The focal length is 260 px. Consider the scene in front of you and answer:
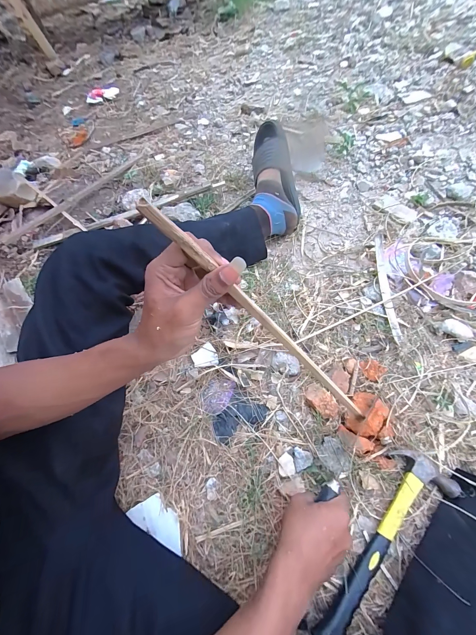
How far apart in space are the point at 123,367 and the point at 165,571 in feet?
0.853

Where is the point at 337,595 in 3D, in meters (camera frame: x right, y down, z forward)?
(0.126, 0.352, 0.326)

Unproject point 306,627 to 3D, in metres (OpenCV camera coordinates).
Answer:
(0.084, 0.378, 0.314)

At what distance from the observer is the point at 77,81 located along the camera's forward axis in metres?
1.404

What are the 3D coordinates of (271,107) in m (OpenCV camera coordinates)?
(0.132, -0.826, 1.004)

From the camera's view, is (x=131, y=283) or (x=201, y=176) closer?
(x=131, y=283)

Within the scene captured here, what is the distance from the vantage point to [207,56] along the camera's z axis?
1.334 meters

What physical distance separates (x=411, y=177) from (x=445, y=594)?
0.864 metres

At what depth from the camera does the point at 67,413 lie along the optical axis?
0.283 metres

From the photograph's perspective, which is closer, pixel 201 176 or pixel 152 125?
pixel 201 176

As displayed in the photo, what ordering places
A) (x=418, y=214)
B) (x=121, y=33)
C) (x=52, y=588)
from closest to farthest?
(x=52, y=588) → (x=418, y=214) → (x=121, y=33)

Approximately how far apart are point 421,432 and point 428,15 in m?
1.857

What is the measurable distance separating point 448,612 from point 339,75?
5.093 feet

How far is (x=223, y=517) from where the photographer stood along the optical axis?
15.02 inches

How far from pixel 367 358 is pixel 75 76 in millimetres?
2020

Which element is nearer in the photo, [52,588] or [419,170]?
[52,588]

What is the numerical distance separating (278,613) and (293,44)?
6.226 feet

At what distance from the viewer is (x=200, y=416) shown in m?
0.462

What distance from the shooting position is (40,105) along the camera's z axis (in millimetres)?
1222

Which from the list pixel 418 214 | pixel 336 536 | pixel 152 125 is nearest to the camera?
pixel 336 536

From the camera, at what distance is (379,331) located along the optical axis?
0.513 meters

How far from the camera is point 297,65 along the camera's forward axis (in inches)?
46.72

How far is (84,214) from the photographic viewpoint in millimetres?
747
